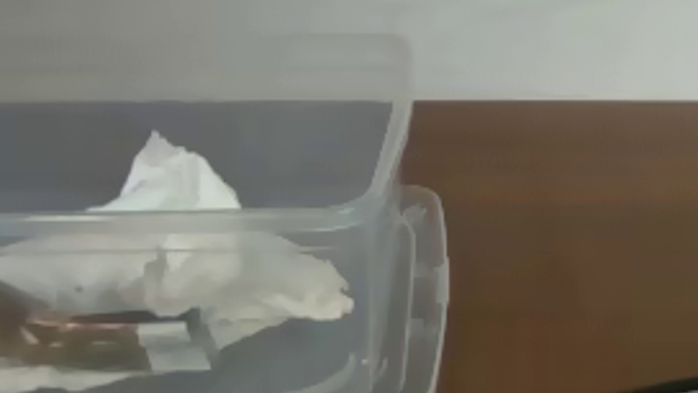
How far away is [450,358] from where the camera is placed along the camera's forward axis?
372 mm

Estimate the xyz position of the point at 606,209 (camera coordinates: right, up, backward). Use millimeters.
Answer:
(151, -7, -471)

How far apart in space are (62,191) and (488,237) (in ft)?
0.837

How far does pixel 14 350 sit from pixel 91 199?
0.556 ft

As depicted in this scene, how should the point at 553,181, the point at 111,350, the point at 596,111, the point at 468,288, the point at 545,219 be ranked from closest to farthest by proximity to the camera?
the point at 111,350 → the point at 468,288 → the point at 545,219 → the point at 553,181 → the point at 596,111

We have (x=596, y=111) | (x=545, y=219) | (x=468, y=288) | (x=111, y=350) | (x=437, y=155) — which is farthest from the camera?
(x=596, y=111)

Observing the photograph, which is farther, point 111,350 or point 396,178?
point 111,350

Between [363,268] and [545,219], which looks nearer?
[363,268]

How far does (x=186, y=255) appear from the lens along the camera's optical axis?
33.6 centimetres

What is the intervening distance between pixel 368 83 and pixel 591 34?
8.36 inches

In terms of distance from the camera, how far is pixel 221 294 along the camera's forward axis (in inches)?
13.84

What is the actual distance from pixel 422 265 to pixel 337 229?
5.59 inches

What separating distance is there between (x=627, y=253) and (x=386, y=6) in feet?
0.883

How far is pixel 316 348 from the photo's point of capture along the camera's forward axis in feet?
1.229

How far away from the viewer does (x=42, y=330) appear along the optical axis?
1.176 ft

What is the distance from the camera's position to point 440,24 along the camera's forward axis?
0.602 meters

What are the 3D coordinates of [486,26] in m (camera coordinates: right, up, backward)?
(0.100, 0.122, -0.597)

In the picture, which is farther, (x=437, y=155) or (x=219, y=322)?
(x=437, y=155)

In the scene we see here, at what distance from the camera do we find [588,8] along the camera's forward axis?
0.577 metres

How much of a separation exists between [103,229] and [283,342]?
0.305 ft

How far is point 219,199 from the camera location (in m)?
0.473

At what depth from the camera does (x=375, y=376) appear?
357 mm

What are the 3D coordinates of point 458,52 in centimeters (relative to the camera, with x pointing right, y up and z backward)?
(8.1, 10.6, -61.0)
